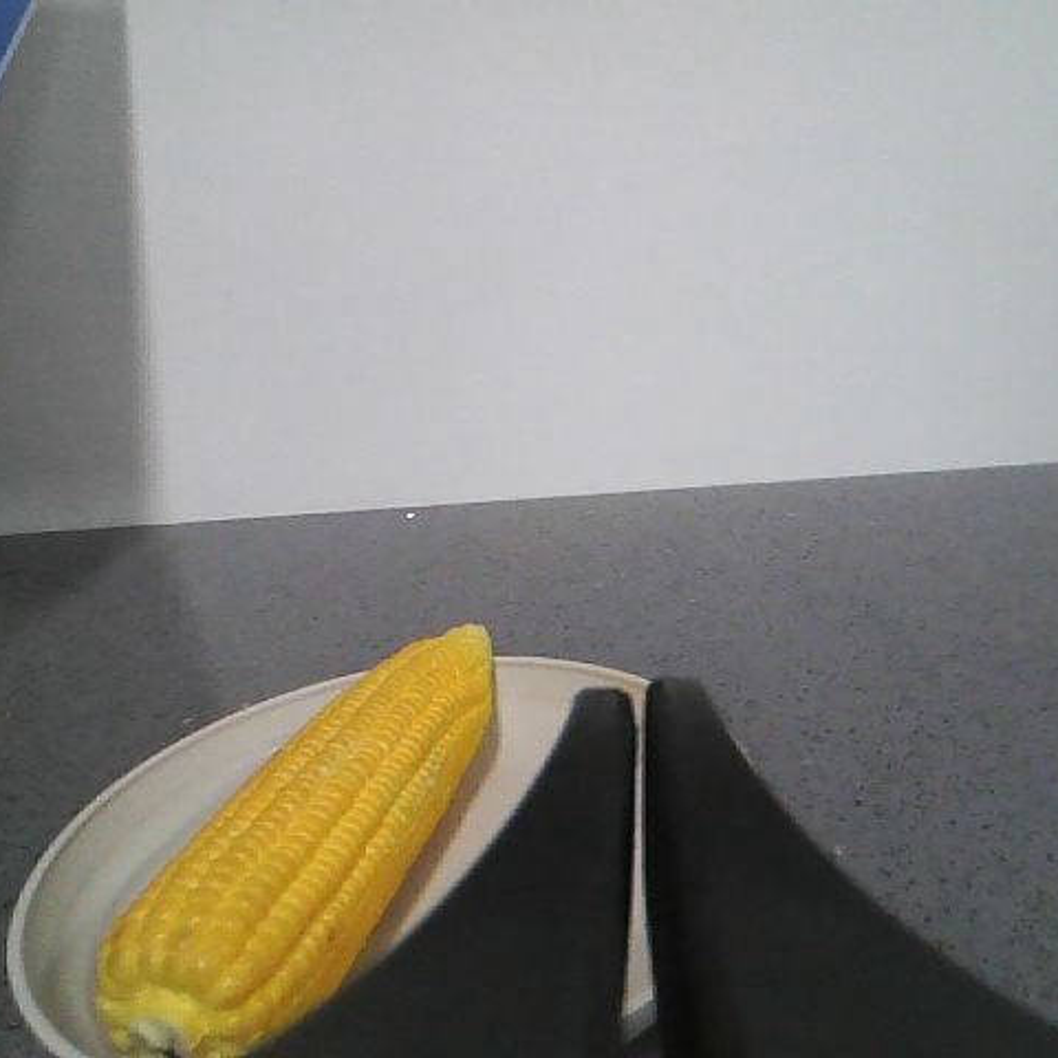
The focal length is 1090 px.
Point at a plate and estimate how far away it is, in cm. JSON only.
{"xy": [109, 854], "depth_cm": 31.3}
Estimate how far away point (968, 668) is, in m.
0.424
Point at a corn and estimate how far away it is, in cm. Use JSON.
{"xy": [254, 924], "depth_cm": 24.1}
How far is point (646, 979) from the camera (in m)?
0.271
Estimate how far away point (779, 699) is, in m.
0.409
